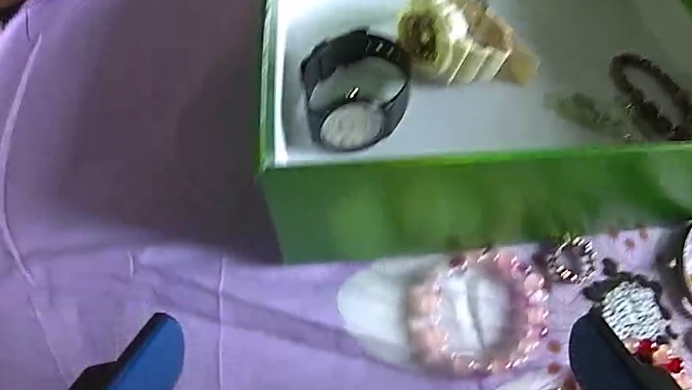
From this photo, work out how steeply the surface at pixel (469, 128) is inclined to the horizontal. about 1°
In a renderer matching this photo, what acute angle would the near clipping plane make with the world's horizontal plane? about 31°
